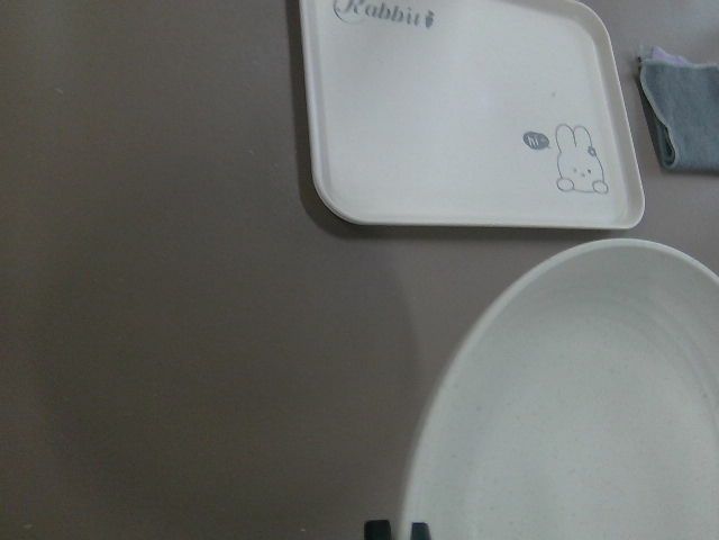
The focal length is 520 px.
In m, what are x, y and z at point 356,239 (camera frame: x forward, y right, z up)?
(0.348, -0.002, 0.023)

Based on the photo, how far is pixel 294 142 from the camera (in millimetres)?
344

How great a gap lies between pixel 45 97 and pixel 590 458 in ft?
1.054

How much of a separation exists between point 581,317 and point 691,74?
48.1cm

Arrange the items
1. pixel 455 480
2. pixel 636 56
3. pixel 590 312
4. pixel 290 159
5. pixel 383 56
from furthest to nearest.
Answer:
pixel 636 56 > pixel 383 56 > pixel 290 159 > pixel 590 312 > pixel 455 480

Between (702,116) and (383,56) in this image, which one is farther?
(702,116)

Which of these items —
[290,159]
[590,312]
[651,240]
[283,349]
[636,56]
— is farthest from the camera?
[636,56]

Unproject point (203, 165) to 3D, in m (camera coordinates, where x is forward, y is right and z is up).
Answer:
(0.315, -0.094, 0.065)

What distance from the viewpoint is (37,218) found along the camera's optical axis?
0.273 m

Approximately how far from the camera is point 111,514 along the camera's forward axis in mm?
258

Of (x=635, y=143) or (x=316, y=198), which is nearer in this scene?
(x=316, y=198)

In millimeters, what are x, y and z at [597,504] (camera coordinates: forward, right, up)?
(193, 88, -86)

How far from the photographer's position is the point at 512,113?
431mm

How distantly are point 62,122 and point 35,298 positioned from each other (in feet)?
0.325

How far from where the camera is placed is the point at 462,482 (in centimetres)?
17.3

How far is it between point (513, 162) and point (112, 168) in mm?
292

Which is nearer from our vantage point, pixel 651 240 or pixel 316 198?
pixel 316 198

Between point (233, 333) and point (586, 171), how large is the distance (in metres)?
0.332

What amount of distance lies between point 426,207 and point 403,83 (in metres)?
0.097

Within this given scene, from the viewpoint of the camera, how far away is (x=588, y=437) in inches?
7.70

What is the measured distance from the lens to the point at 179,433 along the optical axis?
0.279 metres

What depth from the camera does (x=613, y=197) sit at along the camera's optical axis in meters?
0.459

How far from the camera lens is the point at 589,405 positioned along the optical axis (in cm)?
19.7
